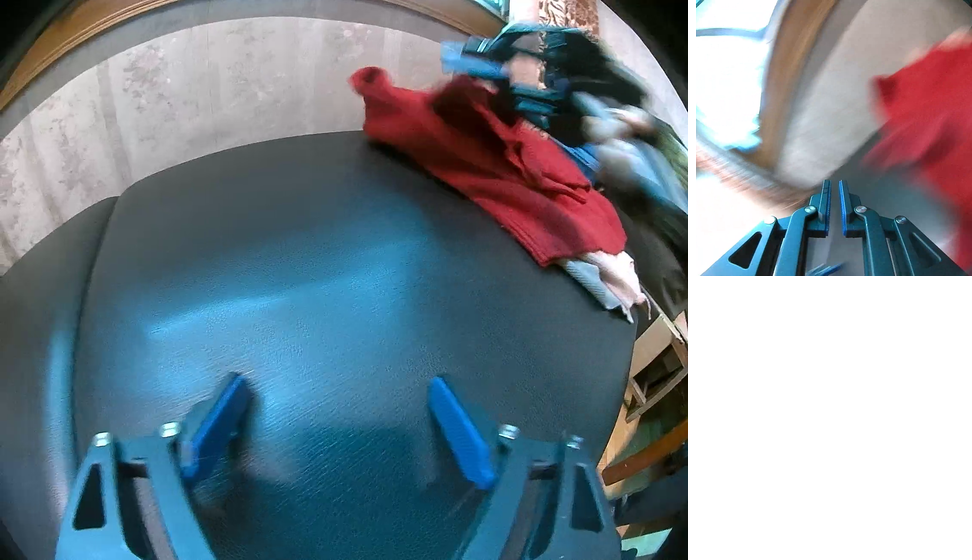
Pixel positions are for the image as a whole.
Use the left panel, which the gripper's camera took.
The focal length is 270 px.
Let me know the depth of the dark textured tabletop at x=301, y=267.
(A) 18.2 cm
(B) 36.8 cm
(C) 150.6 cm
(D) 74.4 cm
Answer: A
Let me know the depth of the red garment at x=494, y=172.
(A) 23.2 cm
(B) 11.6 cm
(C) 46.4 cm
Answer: A
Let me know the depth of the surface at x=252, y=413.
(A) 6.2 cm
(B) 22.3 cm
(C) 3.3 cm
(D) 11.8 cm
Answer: D
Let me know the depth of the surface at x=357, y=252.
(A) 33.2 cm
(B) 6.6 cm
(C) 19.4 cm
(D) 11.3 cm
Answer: C
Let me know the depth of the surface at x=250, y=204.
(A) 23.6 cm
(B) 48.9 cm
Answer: A
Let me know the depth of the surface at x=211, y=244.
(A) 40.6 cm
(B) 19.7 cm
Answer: B
